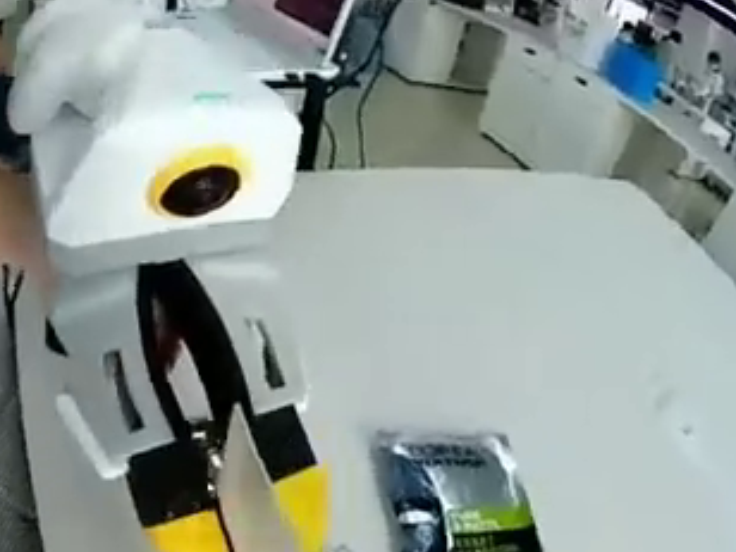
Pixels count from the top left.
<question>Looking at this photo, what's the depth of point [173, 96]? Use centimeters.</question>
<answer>The depth is 10.7 centimeters.</answer>
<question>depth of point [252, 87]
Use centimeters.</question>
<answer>Close to 12.3 centimeters.</answer>
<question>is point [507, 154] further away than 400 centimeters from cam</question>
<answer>nope</answer>
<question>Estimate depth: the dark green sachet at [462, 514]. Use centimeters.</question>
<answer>I'd estimate 31.5 centimeters.</answer>
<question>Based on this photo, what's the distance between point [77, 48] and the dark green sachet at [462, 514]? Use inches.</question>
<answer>My estimate is 13.2 inches.</answer>
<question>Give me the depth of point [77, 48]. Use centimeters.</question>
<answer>That's 10.2 centimeters.</answer>
